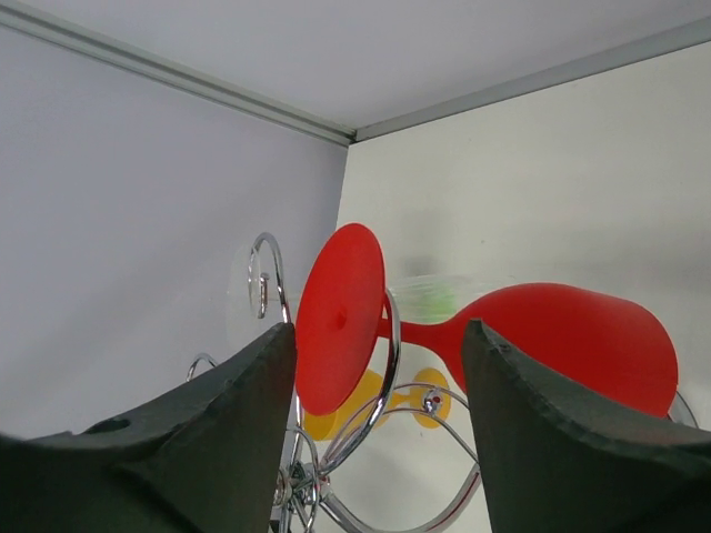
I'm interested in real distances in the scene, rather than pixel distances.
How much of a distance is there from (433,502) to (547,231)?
354mm

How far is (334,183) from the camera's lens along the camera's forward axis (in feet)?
2.94

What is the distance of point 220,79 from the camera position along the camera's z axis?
2.447 feet

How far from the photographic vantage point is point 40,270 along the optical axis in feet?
2.15

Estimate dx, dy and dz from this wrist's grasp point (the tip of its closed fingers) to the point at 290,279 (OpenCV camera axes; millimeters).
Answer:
(-121, 4, 706)

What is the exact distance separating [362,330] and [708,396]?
34.2 cm

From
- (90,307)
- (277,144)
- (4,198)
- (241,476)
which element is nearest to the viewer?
(241,476)

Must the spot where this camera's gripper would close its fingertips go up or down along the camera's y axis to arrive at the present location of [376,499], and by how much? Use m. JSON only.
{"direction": "down", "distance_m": 0.308}

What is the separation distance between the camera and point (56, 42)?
652 mm

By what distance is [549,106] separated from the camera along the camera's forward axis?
1.737 ft

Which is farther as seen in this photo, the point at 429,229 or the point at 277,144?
the point at 277,144

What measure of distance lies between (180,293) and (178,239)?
8.4cm

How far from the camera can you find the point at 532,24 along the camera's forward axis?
0.48 metres

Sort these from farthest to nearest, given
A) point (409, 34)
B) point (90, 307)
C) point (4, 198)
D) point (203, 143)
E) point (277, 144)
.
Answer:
1. point (277, 144)
2. point (203, 143)
3. point (90, 307)
4. point (4, 198)
5. point (409, 34)

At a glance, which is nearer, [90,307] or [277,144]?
[90,307]

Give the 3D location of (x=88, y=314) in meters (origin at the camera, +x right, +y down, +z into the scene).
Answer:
(-0.373, 0.068, 0.688)

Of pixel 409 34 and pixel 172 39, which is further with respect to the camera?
pixel 172 39

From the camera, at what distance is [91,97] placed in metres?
0.68

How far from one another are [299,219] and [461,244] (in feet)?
1.14

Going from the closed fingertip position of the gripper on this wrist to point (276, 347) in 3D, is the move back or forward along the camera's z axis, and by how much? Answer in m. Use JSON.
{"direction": "back", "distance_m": 0.028}

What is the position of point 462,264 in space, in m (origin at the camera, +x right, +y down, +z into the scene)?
(0.136, -0.002, 0.602)

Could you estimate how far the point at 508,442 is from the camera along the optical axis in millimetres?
94

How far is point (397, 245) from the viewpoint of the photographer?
2.359ft

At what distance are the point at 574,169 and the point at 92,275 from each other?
0.64 m

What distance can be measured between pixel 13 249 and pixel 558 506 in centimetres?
74.2

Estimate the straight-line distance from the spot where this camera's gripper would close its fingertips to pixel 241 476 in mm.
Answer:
68

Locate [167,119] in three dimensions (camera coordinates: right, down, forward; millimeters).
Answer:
(-281, -220, 734)
